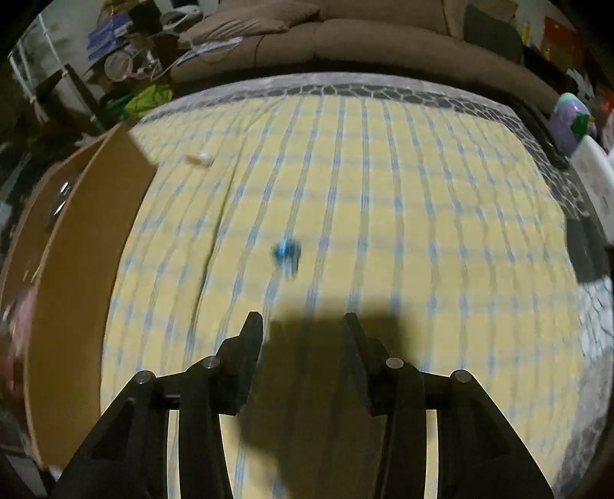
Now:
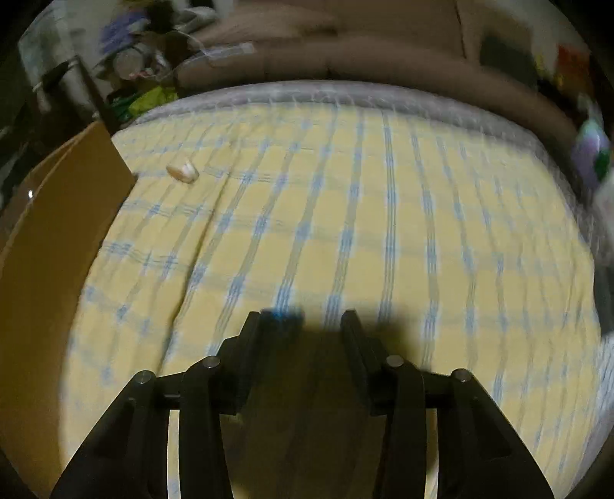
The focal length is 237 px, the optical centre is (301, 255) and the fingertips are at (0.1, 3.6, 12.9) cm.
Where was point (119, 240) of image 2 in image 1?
[147, 223]
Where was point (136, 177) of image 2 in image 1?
[156, 167]
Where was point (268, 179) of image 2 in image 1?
[270, 159]
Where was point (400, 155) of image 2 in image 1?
[374, 132]
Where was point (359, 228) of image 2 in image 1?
[340, 190]
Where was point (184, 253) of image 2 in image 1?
[209, 220]
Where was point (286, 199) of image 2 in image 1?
[285, 172]
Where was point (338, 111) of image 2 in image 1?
[323, 100]
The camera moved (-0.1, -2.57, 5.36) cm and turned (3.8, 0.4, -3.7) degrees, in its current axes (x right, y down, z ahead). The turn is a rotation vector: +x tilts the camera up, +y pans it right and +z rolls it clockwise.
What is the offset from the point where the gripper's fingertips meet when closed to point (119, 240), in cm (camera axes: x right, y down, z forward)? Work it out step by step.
Match in image 1: (147, 223)
Lens distortion: too large to triangulate
Depth by eye: about 16.7 cm
Right of the camera: about -16.4 cm
Down from the camera: about -1.3 cm
From the fingertips = (right, down, depth) - fingertips = (-16.4, -1.3, 16.7) - (0.1, 3.6, 12.9) = (-16.5, -4.9, 3.8) cm
Is that point where the fingertips would close? no
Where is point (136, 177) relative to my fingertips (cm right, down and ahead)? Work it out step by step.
Match in image 1: (156, 167)
Lens distortion: too large to triangulate
Depth by eye: about 21.4 cm
Right of the camera: about -19.0 cm
Down from the camera: about -8.9 cm
From the fingertips = (right, down, depth) - fingertips = (-19.0, -8.9, 21.4) - (0.1, 3.6, 12.9) = (-19.1, -12.5, 8.5) cm
Is that point where the fingertips would close? no
